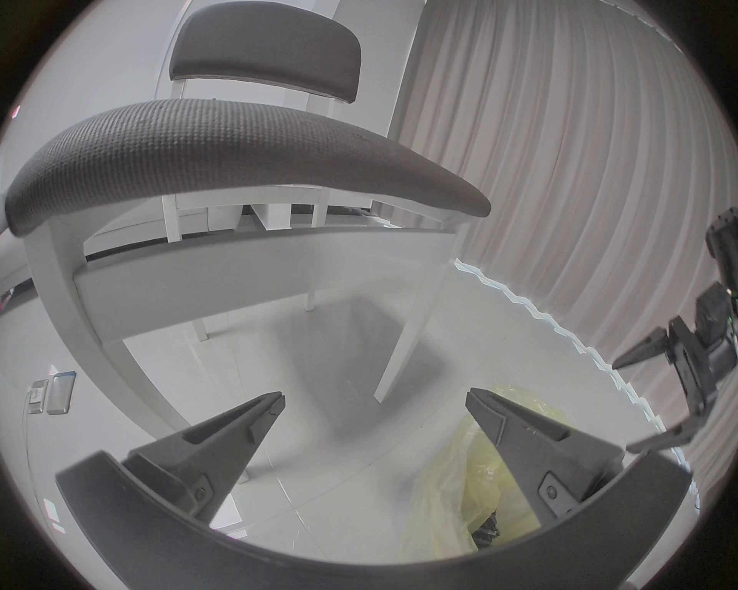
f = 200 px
Input: what is distance of pixel [346, 138] to the camera
Measure in centimetres. Leave out the unit.
Output: 7
Input: Say the depth of pixel [427, 231]. Measure in centimetres. Leave out the unit.
Output: 19
Input: For the log: distance between pixel [480, 342] and pixel [501, 163]? Measure in centimetres. Leave out the unit.
Output: 121
Input: Please tell me the depth of pixel [432, 434] as seen from the camera. Measure in centimetres. Leave out the unit.
Output: 38
Input: distance camera pixel [480, 342]
Measure in centimetres. Leave out the unit.
Output: 70
